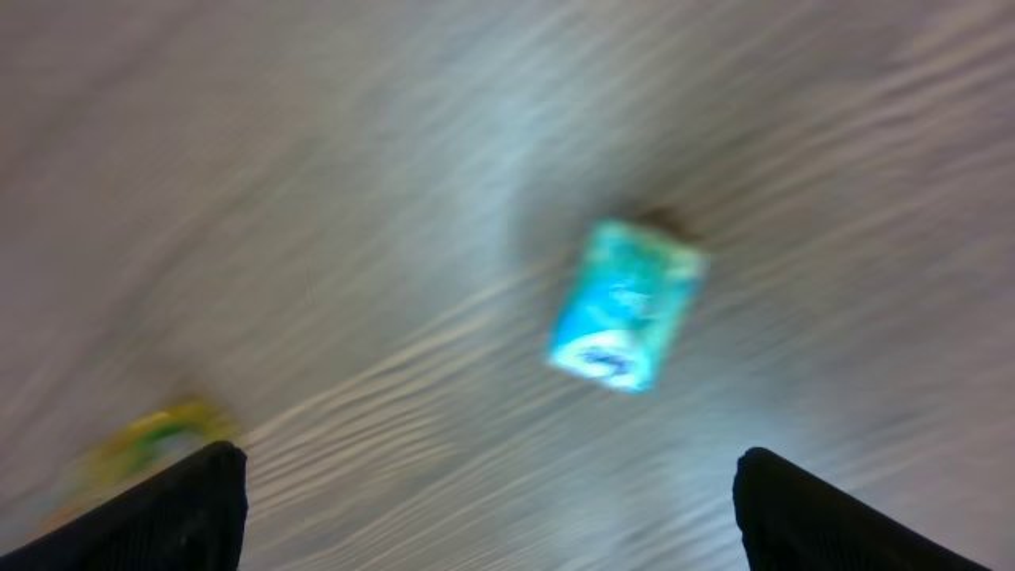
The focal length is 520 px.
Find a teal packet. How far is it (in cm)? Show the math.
Pixel: (643, 270)
Opposite edges: (597, 381), (657, 232)
Size in the image = sqrt((657 - 597)^2 + (381 - 232)^2) = 161 px
True size: about 7.2 cm
Distance from the camera = focal length * true size / size in the image = 520 * 7.2 / 161 = 23.3 cm
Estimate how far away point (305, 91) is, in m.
0.26
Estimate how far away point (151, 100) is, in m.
0.27
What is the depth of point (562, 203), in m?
0.25
